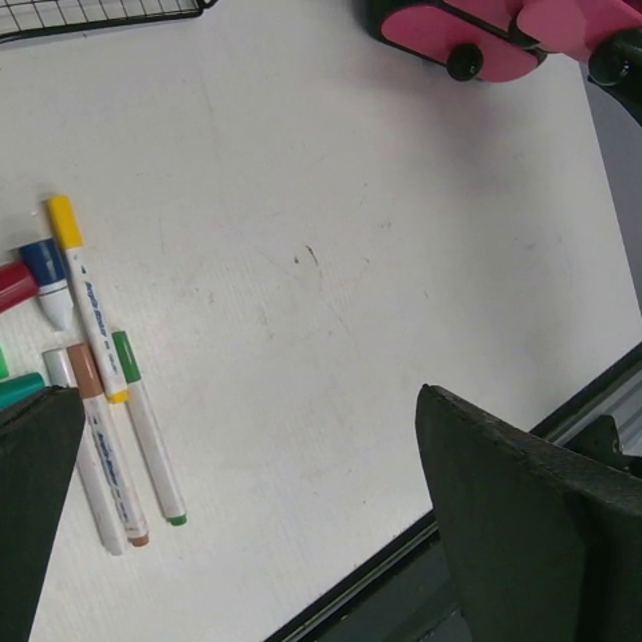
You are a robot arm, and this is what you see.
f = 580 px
> Distance between end-effector fingertips and the yellow cap at (60, 207)?
Around 22.2 centimetres to the yellow cap at (60, 207).
